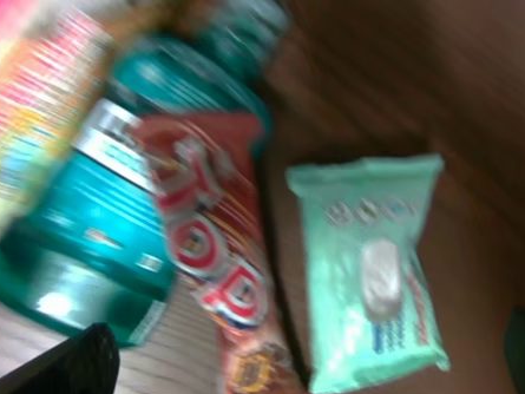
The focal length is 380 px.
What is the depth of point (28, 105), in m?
0.14
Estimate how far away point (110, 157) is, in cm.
15.5
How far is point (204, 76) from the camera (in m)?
0.17
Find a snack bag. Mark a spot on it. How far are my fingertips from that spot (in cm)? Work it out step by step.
Where the fingertips would meet: pixel (298, 351), depth ≈ 9.5 cm
Snack bag: pixel (365, 196), depth ≈ 20.5 cm
Ahead = object depth − fingertip depth = 20.5 − 9.5 = 11.0 cm
Right of the fingertips ≈ 3.5 cm
Down from the fingertips ≈ -4.3 cm
Total distance = √(ahead² + right² + down²) = √(11.0² + 3.5² + (-4.3)²) = 12.3 cm
